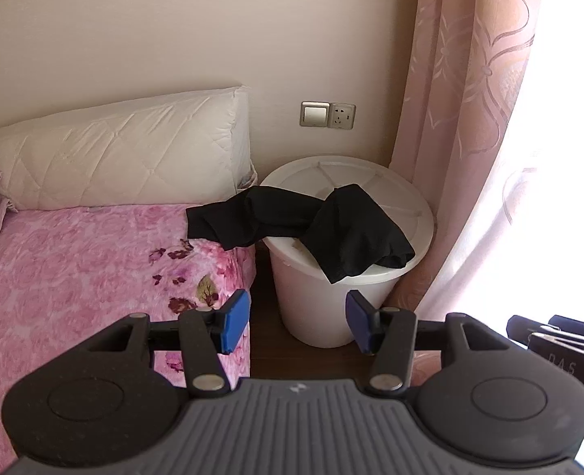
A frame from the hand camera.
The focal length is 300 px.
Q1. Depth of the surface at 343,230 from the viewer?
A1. 64.6 cm.

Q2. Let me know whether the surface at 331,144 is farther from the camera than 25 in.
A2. Yes.

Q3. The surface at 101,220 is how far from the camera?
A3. 76.8 cm.

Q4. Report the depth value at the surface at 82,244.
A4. 70.8 cm.

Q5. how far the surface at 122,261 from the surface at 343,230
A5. 53.6 cm.

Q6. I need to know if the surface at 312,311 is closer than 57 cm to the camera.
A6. No.

